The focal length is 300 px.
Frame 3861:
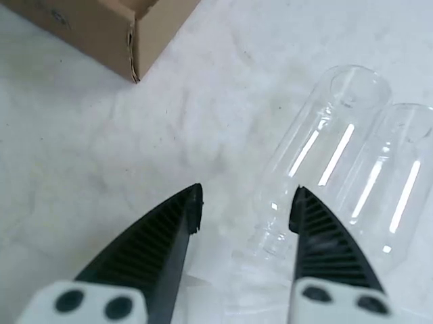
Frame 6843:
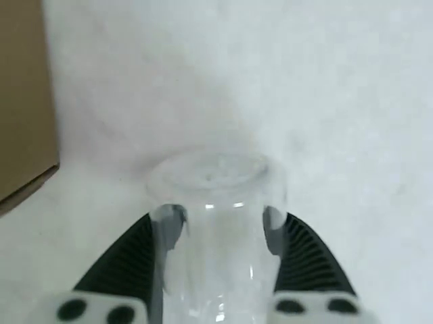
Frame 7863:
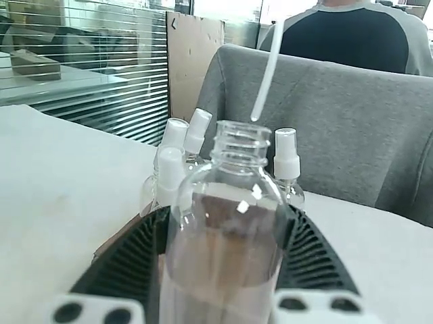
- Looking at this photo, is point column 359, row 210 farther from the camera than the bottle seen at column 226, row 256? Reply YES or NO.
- YES
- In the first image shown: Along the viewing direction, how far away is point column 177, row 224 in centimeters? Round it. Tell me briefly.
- 11 centimetres, roughly.
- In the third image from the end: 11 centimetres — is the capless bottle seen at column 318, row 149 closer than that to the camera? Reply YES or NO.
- NO
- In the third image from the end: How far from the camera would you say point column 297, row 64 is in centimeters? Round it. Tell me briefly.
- Roughly 25 centimetres.
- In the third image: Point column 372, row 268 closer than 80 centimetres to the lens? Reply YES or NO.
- YES
